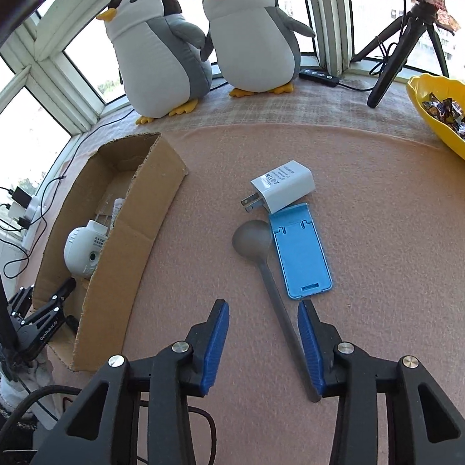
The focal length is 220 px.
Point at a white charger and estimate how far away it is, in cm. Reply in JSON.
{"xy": [290, 181], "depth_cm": 17.5}
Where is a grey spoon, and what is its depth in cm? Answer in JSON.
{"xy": [252, 239], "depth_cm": 19.3}
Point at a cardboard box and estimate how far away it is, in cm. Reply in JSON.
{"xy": [139, 168], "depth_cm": 17.3}
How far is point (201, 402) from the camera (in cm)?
15.3
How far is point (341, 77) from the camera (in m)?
0.267
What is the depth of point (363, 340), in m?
0.146
